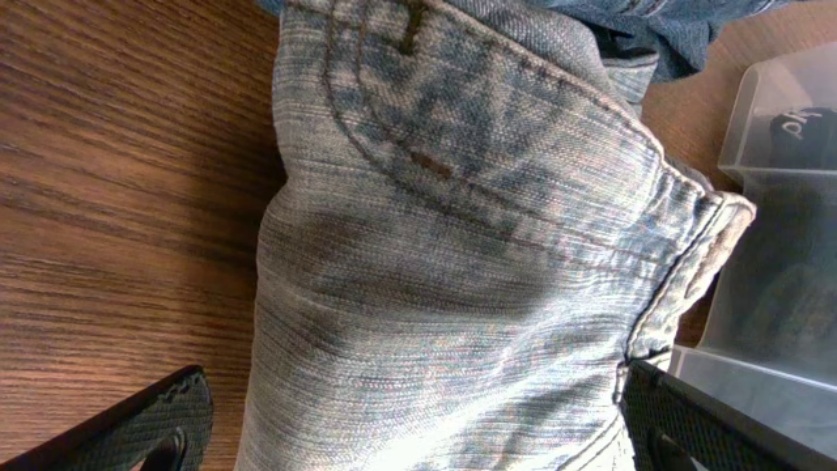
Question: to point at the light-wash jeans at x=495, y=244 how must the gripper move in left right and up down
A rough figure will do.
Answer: 1 inch to the right; 1 inch up

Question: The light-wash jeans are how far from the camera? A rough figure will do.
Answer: about 4 inches

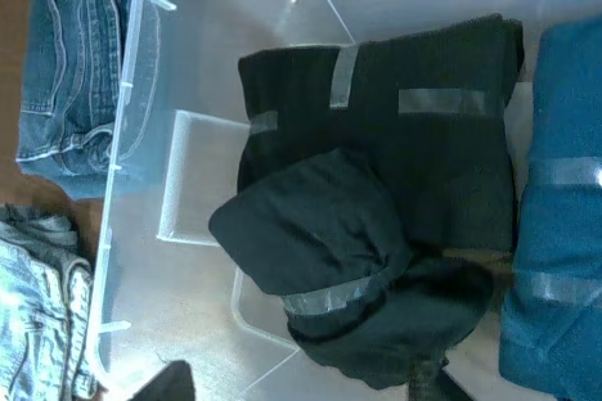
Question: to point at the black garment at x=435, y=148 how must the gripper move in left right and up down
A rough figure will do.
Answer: 3 inches to the right; 1 inch up

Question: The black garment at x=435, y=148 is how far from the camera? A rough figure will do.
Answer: about 9 inches

